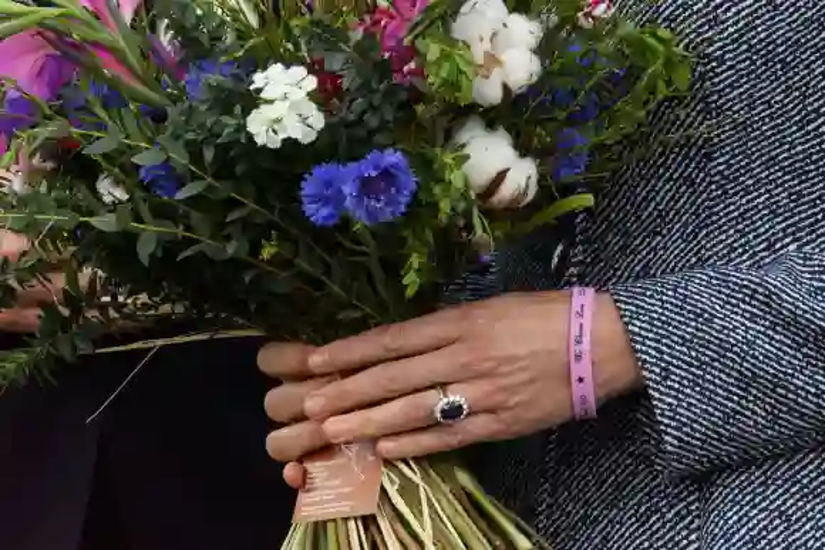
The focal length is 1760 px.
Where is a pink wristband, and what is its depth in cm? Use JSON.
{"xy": [582, 353], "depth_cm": 87.9}
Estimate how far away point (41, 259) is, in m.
0.890
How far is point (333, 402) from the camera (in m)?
0.899
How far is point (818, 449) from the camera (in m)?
0.897
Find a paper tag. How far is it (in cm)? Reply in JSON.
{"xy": [340, 483], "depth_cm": 89.5}
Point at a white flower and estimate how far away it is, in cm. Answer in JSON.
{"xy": [495, 166], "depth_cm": 80.3}
